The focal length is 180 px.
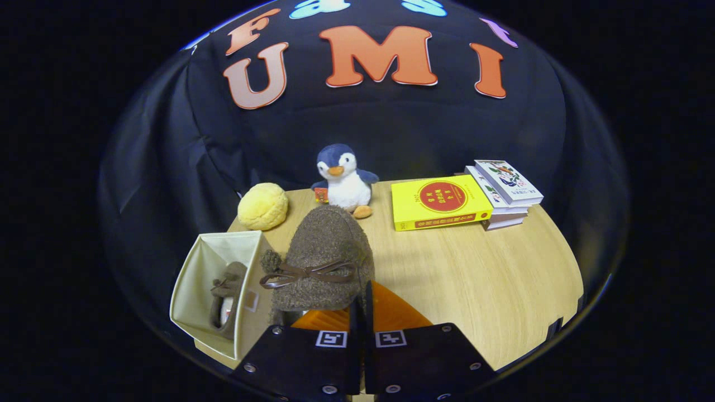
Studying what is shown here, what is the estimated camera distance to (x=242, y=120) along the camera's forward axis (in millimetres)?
575

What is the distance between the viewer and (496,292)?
27.4 cm

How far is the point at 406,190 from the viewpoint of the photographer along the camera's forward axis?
0.511 metres

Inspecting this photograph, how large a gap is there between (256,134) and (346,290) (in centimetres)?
80.3

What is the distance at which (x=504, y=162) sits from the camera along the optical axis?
1.732 feet

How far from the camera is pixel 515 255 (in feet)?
1.066

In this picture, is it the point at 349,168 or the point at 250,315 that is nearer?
the point at 250,315

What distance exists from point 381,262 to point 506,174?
520 mm

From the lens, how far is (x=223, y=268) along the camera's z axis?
1.082 ft

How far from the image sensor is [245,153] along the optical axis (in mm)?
711

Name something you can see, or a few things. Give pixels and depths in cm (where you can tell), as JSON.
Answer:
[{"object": "open storage box", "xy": [192, 279]}, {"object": "counter", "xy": [491, 273], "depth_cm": 31.1}]

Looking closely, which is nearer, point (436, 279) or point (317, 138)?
point (436, 279)

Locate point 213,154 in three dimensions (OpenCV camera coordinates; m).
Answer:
(-0.724, -0.300, 0.637)

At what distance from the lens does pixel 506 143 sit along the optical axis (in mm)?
532

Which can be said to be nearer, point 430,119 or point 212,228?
point 430,119

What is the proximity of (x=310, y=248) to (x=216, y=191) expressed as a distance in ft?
2.958

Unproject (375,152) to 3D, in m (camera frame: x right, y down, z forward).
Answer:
(0.047, -0.236, 0.647)
